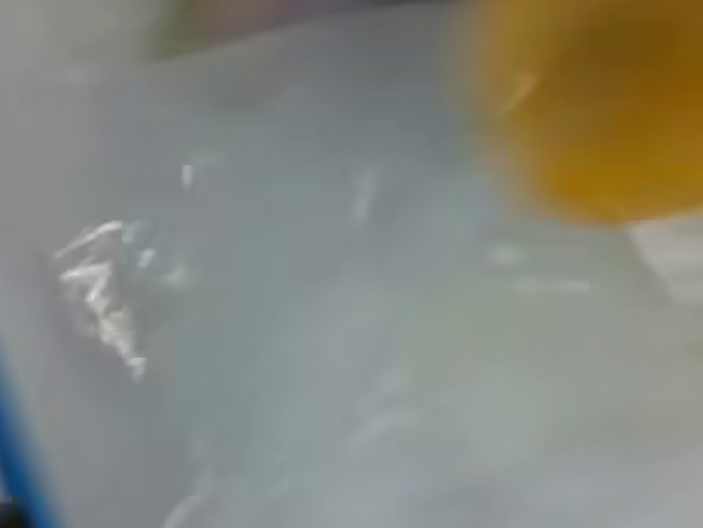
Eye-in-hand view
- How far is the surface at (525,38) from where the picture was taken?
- 27.9 cm
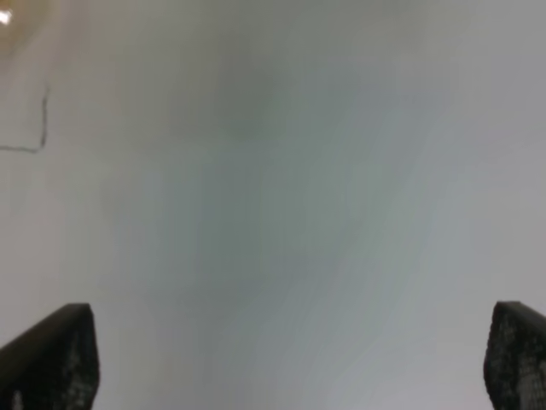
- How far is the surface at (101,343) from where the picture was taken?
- 31.1 cm
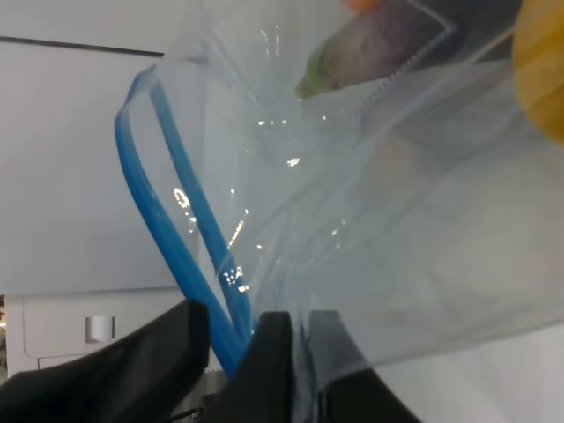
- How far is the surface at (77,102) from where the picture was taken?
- 74.9 cm
